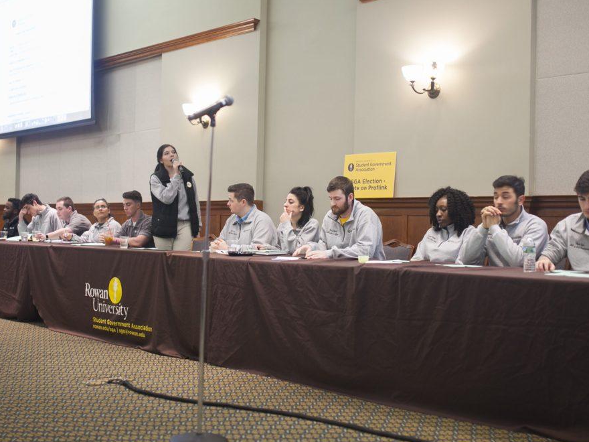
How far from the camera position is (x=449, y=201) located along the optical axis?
362cm

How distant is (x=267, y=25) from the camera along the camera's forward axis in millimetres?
6362

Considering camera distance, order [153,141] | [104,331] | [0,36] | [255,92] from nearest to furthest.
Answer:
1. [104,331]
2. [255,92]
3. [153,141]
4. [0,36]

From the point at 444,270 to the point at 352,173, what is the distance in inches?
113

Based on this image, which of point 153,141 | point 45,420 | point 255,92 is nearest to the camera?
point 45,420

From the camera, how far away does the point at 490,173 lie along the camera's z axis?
4719mm

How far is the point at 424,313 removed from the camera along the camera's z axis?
2.66m

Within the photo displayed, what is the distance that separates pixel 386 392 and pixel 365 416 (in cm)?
18

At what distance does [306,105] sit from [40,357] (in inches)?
133

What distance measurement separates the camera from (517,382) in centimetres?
241

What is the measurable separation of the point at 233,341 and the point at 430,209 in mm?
1390

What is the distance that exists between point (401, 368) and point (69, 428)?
1.39 m

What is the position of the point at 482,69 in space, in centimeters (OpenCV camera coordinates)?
(142, -114, 477)

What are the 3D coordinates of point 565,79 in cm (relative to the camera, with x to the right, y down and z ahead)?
(190, -99, 445)

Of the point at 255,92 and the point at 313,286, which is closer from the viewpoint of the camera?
the point at 313,286

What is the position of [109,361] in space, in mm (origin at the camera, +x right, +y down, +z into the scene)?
(-1090, 826, 3683)

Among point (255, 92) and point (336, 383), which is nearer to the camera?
point (336, 383)

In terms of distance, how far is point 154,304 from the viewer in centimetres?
388

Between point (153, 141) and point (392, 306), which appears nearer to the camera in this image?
point (392, 306)

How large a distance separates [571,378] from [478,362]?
0.35 meters

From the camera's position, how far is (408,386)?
2717 millimetres

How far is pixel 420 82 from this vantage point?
4.99m

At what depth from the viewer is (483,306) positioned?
251 cm
